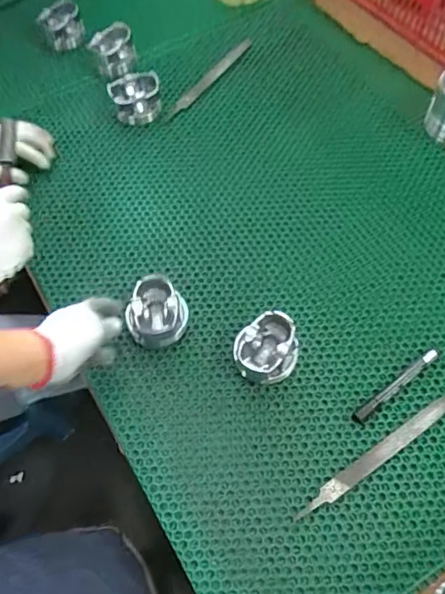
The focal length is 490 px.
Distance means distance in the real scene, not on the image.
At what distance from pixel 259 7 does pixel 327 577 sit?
37.85 inches

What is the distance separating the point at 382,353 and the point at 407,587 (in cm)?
26.7

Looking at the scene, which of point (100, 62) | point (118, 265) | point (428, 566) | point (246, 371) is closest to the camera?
point (428, 566)

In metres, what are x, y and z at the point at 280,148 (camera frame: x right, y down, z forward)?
(0.095, -0.239, 0.810)

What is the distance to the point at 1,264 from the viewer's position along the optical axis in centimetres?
59.1

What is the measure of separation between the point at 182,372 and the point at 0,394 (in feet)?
0.867

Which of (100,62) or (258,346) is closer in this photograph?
(258,346)

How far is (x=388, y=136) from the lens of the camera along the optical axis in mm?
804

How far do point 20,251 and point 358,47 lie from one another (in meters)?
0.695

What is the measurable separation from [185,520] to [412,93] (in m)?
0.764

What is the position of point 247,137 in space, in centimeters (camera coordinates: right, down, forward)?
(4.2, -26.4, 83.1)

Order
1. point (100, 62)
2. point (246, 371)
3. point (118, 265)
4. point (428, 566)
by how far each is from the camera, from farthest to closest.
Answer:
1. point (100, 62)
2. point (118, 265)
3. point (246, 371)
4. point (428, 566)

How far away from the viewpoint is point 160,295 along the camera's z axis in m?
0.657

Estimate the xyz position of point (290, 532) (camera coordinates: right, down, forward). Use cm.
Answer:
(7.6, 26.4, 53.5)

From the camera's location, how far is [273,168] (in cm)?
78.4

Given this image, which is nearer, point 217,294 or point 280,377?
point 280,377

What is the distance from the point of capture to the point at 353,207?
74.7cm

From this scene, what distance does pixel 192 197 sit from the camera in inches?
30.34

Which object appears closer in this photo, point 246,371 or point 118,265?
point 246,371

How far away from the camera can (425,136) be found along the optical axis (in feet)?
2.612

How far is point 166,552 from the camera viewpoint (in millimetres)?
1223

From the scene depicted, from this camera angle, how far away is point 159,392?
627 mm

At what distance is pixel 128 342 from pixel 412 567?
432 millimetres
